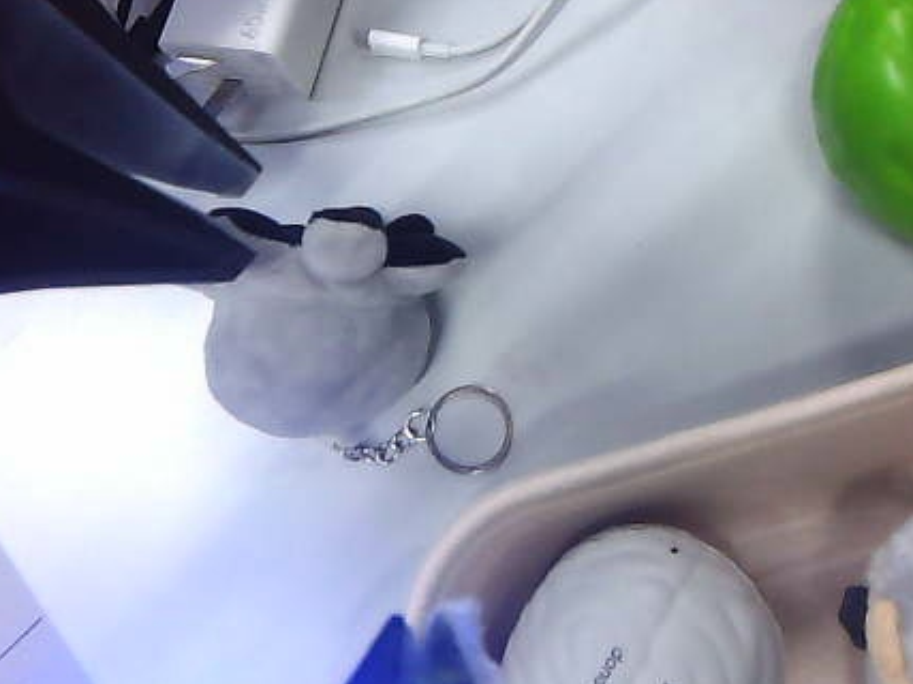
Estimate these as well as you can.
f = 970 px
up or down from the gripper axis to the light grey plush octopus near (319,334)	down
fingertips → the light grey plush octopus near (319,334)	15.0 centimetres
